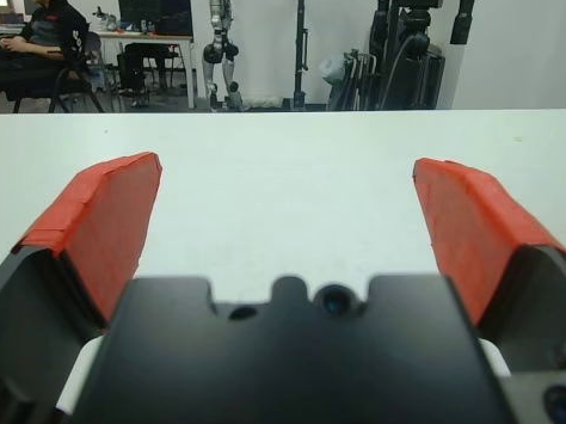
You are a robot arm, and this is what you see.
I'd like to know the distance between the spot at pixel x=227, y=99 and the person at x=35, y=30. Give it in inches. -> 48.6 inches
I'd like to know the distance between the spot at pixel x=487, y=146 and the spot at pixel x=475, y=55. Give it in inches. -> 86.2 inches
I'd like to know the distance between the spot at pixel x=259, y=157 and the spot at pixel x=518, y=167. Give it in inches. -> 12.4 inches
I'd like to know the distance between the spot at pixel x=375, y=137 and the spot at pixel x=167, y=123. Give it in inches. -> 12.2 inches
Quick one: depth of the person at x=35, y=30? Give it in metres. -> 2.191 metres
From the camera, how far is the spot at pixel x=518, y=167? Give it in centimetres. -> 43.1 centimetres
